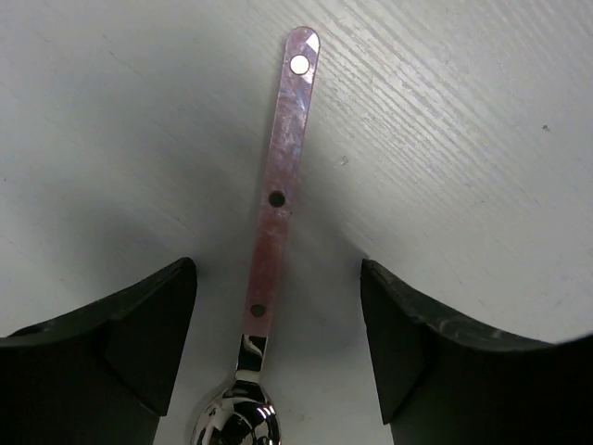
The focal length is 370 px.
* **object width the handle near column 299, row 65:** 1.2 cm
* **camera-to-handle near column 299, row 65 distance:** 12.3 cm
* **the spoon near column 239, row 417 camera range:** 15.5 cm
